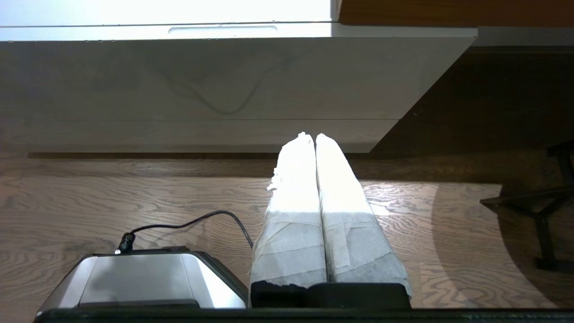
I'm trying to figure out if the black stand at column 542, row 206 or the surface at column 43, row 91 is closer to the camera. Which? the surface at column 43, row 91
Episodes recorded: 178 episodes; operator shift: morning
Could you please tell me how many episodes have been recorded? 178 episodes
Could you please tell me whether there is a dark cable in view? Yes, a thin dark cable is visible.
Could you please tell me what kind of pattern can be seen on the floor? The floor has a wood-grain pattern.
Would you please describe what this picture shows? Two pale, wrapped gripper fingers point over a brown floor towards a white piece of furniture, with a silver and black object and a cable at the lower left and dark legs at the right edge.
